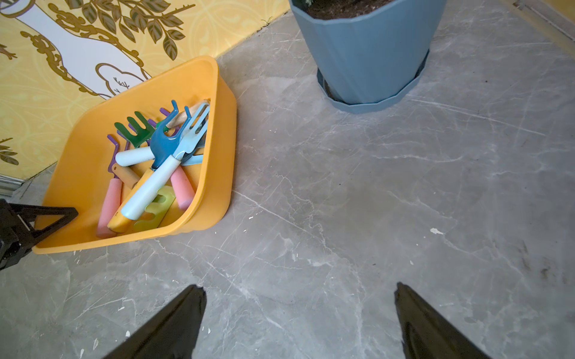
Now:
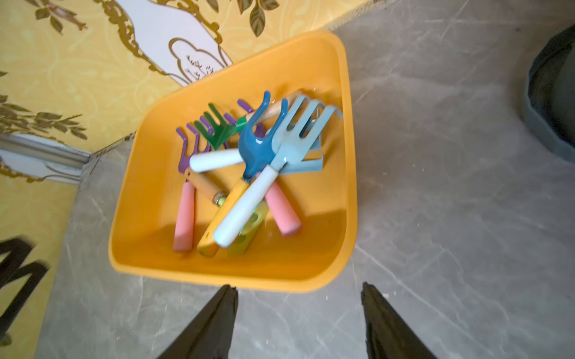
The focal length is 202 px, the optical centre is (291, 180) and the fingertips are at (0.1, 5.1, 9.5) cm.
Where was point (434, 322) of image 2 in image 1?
[277, 224]
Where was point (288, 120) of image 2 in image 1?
[192, 121]
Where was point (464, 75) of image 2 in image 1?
[298, 71]
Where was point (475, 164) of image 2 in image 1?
[301, 122]
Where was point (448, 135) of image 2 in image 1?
[288, 108]
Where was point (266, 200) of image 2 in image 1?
[171, 184]
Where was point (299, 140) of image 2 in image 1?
[194, 135]
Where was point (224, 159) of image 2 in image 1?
[144, 154]
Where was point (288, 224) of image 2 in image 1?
[185, 199]
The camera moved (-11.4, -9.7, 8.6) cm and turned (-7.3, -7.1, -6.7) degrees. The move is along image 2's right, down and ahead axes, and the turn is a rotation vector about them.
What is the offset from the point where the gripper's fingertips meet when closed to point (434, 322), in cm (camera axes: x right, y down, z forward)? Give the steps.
Same point in image 1: (277, 224)
Lens distortion: small
With the camera's turn undone = (277, 224) rotated by (7.3, 7.1, 6.7) degrees = (299, 197)
Parallax in x = 299 - 434 = -135 px
Pixels from centre = 299 - 291 = 8 px
Depth = (focal length * move right - pixels from centre * move ahead) / parallax = (202 * (-11.4) - 8 * 8.6) / (-135) = (-2302.8 - 68.8) / (-135) = -2371.6 / (-135) = 17.6 cm
Right of the camera ~ 12.4 cm
Down from the camera ~ 11.6 cm
Offset = (right, down, depth) - fingertips = (12.4, 11.6, 17.6) - (0.1, 5.1, 9.5) = (12.3, 6.5, 8.1) cm
If I closed now, would that point be between the fingertips? no
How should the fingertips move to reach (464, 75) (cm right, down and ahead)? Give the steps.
Same point in image 1: (298, 71)
Lens distortion: small
With the camera's turn undone = (298, 71) rotated by (7.3, 7.1, 6.7) degrees = (341, 36)
Parallax in x = 341 - 464 = -123 px
Pixels from centre = 341 - 291 = 50 px
Depth = (focal length * move right - pixels from centre * move ahead) / parallax = (202 * (-11.4) - 50 * 8.6) / (-123) = (-2302.8 - 430) / (-123) = -2732.8 / (-123) = 22.2 cm
Right of the camera ~ 19.0 cm
Down from the camera ~ -10.8 cm
Offset = (right, down, depth) - fingertips = (19.0, -10.8, 22.2) - (0.1, 5.1, 9.5) = (18.9, -15.9, 12.7) cm
If I closed now, would that point be between the fingertips? no
